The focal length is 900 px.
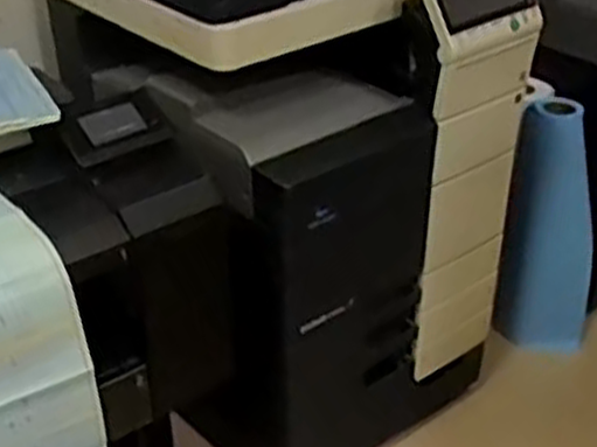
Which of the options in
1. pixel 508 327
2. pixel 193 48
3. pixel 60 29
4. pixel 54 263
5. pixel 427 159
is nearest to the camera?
pixel 54 263

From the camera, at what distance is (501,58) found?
5.786 ft

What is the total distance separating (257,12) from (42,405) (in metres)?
0.811

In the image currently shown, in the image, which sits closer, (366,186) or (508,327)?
(366,186)

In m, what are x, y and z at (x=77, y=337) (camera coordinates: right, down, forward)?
(-0.303, 0.158, 1.232)

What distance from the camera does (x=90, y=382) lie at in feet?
4.120

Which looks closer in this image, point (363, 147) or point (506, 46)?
point (363, 147)

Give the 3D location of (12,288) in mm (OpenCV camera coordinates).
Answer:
(-367, 85, 1158)

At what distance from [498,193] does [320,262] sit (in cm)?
53.3

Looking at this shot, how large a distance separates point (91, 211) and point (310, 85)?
69.8 cm

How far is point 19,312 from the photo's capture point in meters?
1.168

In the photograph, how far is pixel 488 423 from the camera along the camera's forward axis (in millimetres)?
2242

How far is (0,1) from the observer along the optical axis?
2.073 meters

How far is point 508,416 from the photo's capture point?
2.246 metres

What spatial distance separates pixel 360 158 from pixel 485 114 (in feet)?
1.160

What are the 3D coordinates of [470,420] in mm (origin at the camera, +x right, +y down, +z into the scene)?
(438, 502, 2250)

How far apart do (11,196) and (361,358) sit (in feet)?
2.751

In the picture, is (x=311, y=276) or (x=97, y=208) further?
(x=311, y=276)

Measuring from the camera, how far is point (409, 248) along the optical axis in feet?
5.997

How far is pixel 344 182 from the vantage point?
158.7 centimetres

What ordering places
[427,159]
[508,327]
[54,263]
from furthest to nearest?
[508,327], [427,159], [54,263]

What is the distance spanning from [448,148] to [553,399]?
2.765 feet

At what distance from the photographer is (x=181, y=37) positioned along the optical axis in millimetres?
1616
